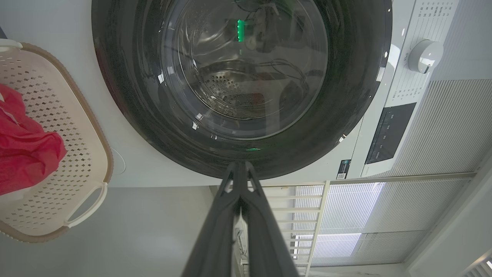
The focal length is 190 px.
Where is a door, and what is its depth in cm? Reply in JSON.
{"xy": [338, 95], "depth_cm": 34.7}
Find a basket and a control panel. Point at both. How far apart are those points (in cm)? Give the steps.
Basket: at (96, 146), depth ~ 42.1 cm
Control panel: at (388, 132), depth ~ 42.6 cm
Offset in the image plane ~ 68.0 cm
Depth offset = 42.6 - 42.1 = 0.5 cm
Distance = sqrt(offset in the image plane**2 + depth offset**2) = sqrt(68.0**2 + 0.5**2) = 68.0 cm
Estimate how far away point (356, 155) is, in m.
0.458
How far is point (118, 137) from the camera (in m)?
0.437
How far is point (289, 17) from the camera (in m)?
0.328
